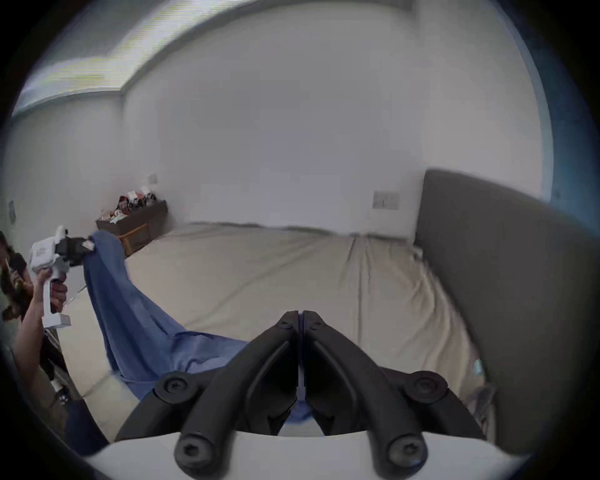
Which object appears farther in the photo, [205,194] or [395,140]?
[205,194]

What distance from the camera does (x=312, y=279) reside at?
2.623 feet

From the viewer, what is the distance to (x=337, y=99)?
0.86 m

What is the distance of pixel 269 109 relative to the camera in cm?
96.8

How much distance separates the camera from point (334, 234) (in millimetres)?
1249

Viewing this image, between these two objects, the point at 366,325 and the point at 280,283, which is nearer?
the point at 366,325

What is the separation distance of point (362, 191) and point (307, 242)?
1.631ft

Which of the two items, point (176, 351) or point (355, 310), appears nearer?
point (176, 351)

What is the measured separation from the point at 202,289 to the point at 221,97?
133.7 centimetres

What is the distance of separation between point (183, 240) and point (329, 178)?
1.14m

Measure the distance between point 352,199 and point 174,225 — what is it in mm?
1735

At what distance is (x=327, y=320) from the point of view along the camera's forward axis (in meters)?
0.58

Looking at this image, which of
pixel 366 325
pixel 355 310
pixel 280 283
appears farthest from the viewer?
pixel 280 283

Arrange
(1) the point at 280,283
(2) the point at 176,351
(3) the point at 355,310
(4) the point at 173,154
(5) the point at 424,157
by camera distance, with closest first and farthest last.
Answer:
1. (2) the point at 176,351
2. (3) the point at 355,310
3. (1) the point at 280,283
4. (5) the point at 424,157
5. (4) the point at 173,154

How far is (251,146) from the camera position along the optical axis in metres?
1.10

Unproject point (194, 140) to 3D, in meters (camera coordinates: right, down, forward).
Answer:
(-0.879, -0.833, 1.158)

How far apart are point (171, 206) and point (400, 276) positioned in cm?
201.7

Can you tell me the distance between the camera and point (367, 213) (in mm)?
1132

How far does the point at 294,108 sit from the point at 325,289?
42.72 inches

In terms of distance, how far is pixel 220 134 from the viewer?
110.4cm

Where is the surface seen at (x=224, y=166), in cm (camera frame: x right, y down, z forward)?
(-57.8, -56.9, 120.7)

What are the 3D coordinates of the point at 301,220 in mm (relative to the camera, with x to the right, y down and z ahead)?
(9, -141, 1262)

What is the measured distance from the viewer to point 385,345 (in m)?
0.47
